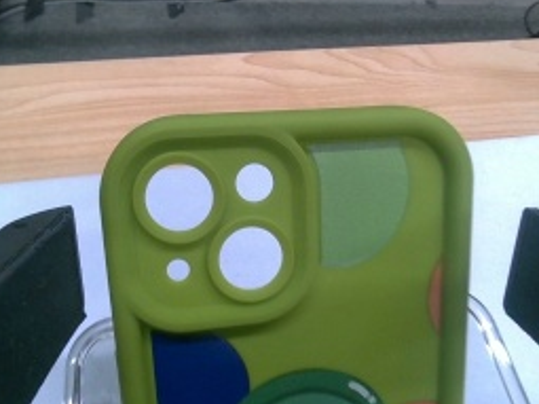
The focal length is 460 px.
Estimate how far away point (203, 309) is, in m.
0.096
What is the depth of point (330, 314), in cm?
10.0
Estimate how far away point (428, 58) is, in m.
0.312
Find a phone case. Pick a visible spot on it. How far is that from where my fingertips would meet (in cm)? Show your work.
Where the fingertips would meet: pixel (286, 228), depth ≈ 11.2 cm
Phone case: pixel (286, 214), depth ≈ 9.7 cm
Forward = object depth - fingertip depth = 9.7 - 11.2 = -1.5 cm
Right of the fingertips ≈ -0.1 cm
Down from the fingertips ≈ -0.3 cm
Distance = √(forward² + right² + down²) = √((-1.5)² + (-0.1)² + (-0.3)²) = 1.5 cm
